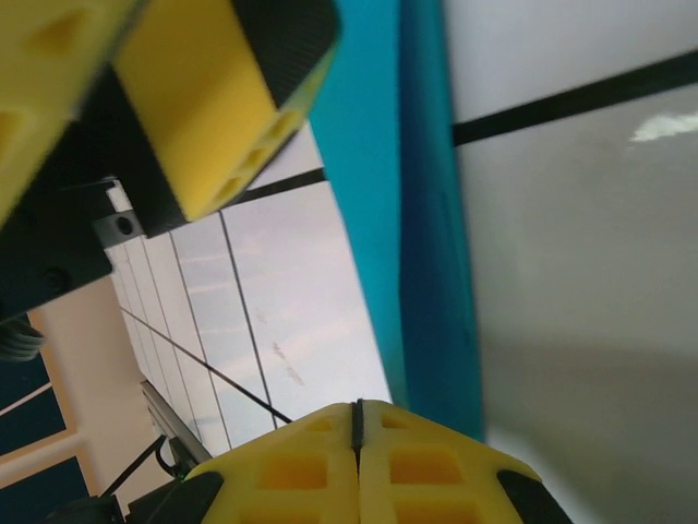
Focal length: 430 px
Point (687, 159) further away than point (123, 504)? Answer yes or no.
no

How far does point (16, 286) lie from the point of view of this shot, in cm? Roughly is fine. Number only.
9

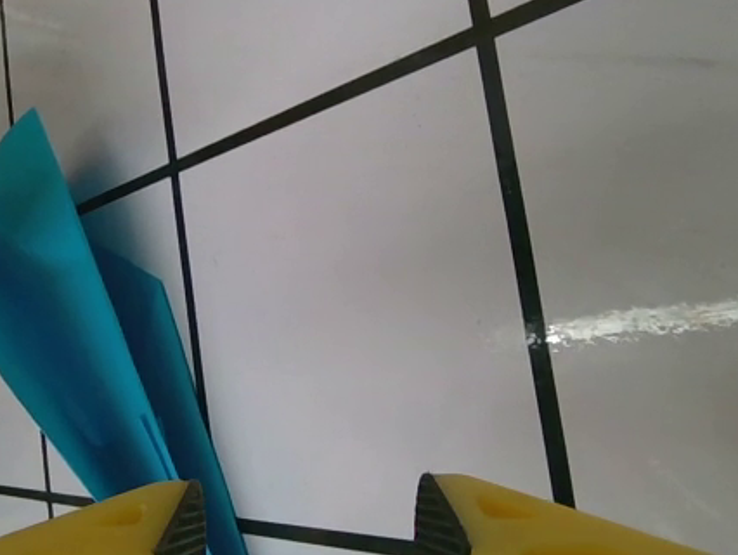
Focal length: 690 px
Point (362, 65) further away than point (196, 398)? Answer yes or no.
no

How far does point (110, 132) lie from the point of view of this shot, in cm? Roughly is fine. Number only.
21

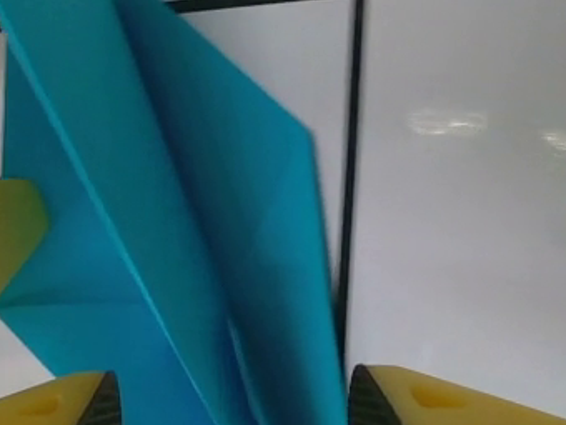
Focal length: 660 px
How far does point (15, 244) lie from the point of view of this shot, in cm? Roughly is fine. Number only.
16

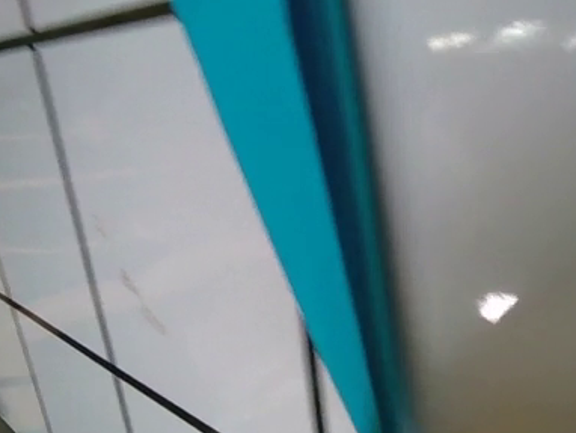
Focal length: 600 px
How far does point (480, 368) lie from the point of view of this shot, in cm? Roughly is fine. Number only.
8

